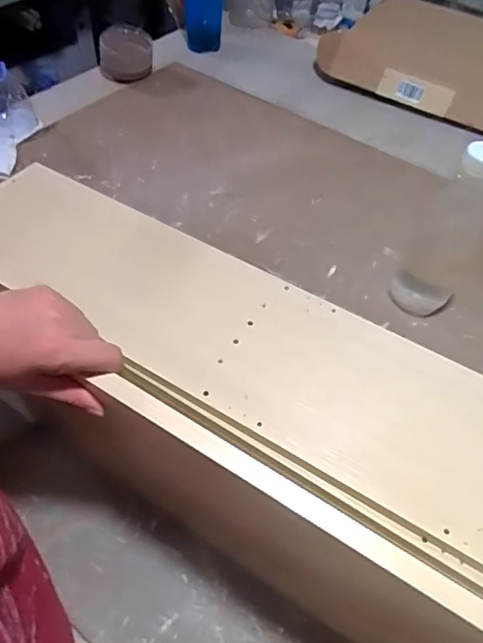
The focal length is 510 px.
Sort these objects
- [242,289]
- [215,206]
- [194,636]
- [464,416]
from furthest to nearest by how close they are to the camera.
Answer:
[215,206] → [242,289] → [464,416] → [194,636]

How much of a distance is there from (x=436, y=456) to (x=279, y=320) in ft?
0.73

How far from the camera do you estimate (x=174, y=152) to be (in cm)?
90.8

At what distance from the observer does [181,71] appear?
1105 mm

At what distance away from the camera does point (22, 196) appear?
0.73 metres

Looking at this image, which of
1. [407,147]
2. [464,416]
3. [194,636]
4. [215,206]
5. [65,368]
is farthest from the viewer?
[407,147]

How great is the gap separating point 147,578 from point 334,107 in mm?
956

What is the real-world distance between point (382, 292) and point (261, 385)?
251 mm

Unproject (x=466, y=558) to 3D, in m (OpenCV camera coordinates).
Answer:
(0.194, 0.205, 0.439)

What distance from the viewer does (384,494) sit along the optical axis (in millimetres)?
467

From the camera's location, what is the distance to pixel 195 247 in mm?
681

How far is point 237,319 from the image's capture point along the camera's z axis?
606 mm

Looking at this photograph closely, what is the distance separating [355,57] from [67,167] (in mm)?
645

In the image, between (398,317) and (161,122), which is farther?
(161,122)

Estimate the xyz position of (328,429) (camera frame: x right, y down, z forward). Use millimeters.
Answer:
(88, 108, 510)

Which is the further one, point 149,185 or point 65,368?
point 149,185

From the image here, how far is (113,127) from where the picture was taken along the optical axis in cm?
93.8

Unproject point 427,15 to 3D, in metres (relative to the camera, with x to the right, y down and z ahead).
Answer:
(0.478, -0.784, 1.291)

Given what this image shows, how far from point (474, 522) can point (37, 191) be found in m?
0.69

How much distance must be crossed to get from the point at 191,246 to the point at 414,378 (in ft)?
1.08

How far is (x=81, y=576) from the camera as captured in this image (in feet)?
1.51

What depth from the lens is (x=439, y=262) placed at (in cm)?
66.9

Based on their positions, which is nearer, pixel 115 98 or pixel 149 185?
pixel 149 185
